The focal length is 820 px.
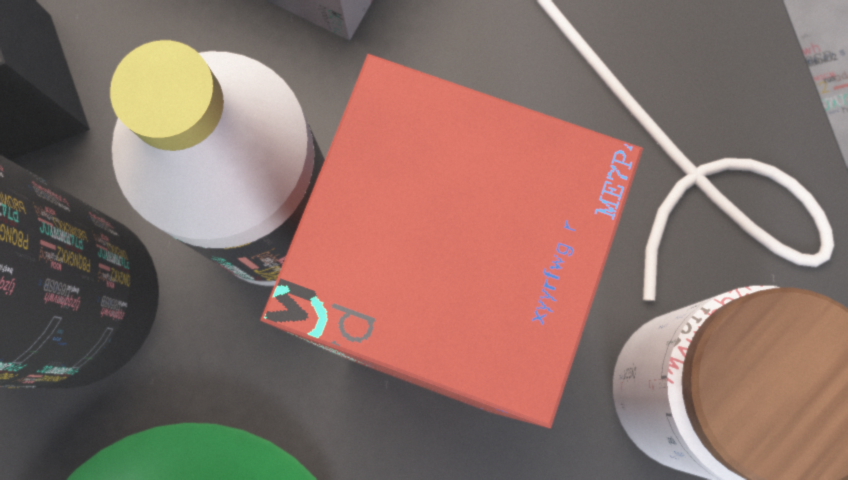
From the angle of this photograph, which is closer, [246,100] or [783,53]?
[246,100]

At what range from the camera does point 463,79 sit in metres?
0.424

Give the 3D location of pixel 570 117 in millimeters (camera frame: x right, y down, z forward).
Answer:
(75, -62, 419)

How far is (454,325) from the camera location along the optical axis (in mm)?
193

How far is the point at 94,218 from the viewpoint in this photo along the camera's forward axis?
0.348 meters

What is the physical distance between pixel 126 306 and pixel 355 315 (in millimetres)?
206

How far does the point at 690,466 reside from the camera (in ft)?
1.045

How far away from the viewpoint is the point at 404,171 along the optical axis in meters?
0.200

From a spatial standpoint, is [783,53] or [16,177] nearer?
[16,177]

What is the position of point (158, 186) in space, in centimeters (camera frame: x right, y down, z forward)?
(-8.7, -1.8, 27.0)

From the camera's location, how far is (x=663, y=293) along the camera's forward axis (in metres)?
0.402

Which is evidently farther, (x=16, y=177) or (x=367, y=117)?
(x=16, y=177)

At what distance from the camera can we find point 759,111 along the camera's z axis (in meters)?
0.419

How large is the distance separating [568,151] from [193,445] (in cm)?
25.1

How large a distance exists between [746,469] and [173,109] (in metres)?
0.216

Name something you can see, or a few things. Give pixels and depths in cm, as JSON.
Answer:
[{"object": "jar", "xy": [741, 386], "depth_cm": 27.8}, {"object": "box", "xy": [454, 241], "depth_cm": 19.7}]

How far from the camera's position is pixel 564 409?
0.392 m

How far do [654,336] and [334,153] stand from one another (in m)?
0.191
